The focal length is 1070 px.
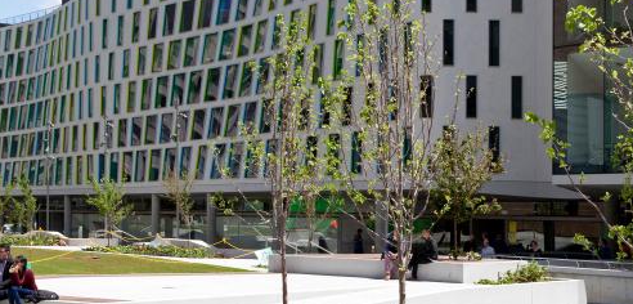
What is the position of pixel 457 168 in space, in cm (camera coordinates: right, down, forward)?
(431, 49, 3282)

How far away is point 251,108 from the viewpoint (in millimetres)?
64629

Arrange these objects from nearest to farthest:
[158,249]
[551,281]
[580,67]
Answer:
[551,281]
[580,67]
[158,249]

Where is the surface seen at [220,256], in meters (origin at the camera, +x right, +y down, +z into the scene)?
(-4.32, 4.72, 48.18)

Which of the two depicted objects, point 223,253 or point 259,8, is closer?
point 223,253

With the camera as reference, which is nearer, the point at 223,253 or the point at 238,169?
the point at 223,253

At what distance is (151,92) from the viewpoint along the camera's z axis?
74.2 m

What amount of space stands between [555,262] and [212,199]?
44.7 feet

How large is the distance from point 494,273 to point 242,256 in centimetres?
2201

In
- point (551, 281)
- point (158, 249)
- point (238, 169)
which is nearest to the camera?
point (551, 281)

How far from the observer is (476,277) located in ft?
92.0

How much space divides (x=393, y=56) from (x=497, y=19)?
39351 mm

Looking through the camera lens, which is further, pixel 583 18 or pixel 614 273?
pixel 614 273

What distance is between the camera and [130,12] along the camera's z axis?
7665 centimetres

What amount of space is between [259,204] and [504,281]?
3911 centimetres

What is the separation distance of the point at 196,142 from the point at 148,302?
163ft

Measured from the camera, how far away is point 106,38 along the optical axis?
78630mm

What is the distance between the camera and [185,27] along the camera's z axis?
7216cm

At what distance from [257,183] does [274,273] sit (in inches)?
1124

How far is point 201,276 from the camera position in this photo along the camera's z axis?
32.2 m

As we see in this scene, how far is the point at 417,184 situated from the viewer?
1247 centimetres

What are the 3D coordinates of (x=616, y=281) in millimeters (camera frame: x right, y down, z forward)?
(8268, 3559, 29604)

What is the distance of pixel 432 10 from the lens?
5053cm
